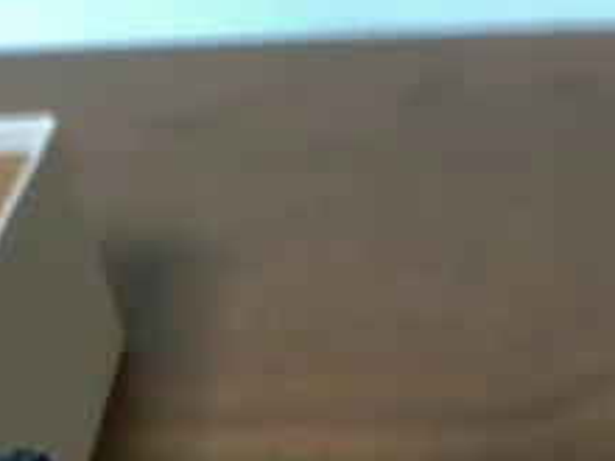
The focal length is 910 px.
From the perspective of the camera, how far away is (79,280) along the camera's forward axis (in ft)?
1.082

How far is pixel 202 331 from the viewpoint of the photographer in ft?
1.242

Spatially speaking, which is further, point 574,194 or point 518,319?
point 574,194

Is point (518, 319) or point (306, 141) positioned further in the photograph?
point (306, 141)

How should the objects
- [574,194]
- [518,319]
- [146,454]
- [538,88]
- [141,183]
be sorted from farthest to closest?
1. [538,88]
2. [141,183]
3. [574,194]
4. [518,319]
5. [146,454]

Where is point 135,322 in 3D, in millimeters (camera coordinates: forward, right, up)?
(387, -67, -37)

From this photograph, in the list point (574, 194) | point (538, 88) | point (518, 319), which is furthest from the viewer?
point (538, 88)

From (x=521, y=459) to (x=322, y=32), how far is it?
1.150ft

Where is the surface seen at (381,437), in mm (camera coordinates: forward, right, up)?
(320, 27, -72)

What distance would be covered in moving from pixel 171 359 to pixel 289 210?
0.101 meters

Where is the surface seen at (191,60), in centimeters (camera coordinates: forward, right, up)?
(58.3, -6.9, 10.6)

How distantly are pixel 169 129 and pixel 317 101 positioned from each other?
0.269 ft

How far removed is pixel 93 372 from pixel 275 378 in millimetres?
64

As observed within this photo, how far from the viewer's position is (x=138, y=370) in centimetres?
36.6

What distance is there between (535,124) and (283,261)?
0.537 feet

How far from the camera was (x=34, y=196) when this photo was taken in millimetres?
296

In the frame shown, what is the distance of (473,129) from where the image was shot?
0.477 m

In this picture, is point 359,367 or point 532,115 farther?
point 532,115

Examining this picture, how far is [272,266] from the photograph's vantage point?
0.406 meters

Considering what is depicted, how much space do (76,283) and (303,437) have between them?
0.093 meters

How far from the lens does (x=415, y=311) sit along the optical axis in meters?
0.370

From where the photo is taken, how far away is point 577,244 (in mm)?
390

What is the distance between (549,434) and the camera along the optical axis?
1.014ft
